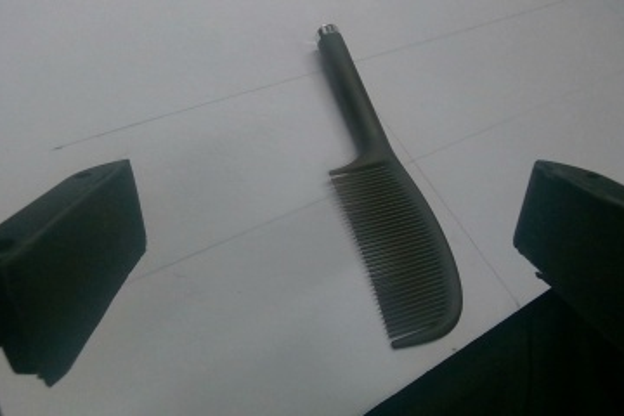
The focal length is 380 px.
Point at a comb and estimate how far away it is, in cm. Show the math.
Pixel: (397, 215)
Edge pixels: (337, 198), (406, 173)
Size in pixels = sqrt((406 - 337)^2 + (198 - 173)^2) = 73 px
Real size: about 4.6 cm
Depth = focal length * real size / size in pixels = 380 * 4.6 / 73 = 23.9 cm
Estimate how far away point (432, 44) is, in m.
0.306
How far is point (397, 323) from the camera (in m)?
0.199
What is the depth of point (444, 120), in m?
0.270
